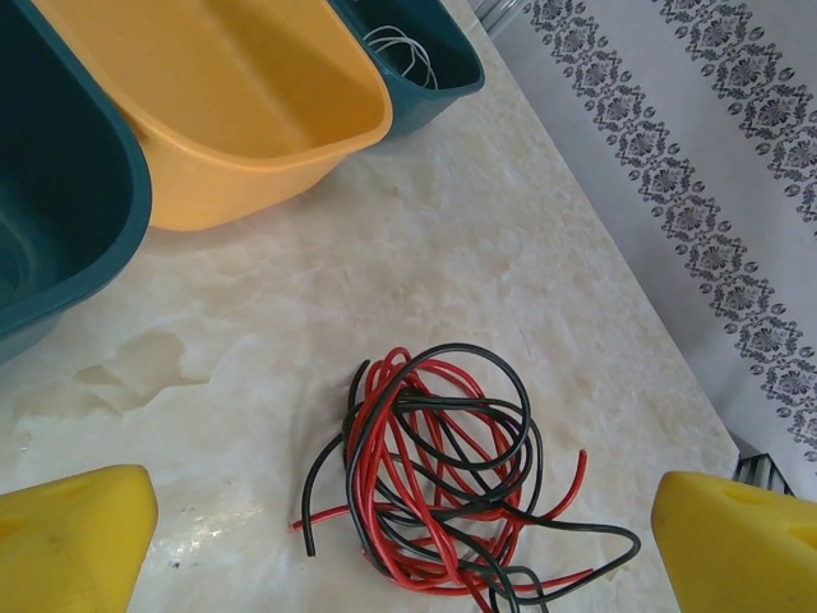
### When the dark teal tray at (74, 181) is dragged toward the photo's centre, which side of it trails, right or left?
left

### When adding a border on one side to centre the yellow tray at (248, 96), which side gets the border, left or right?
left

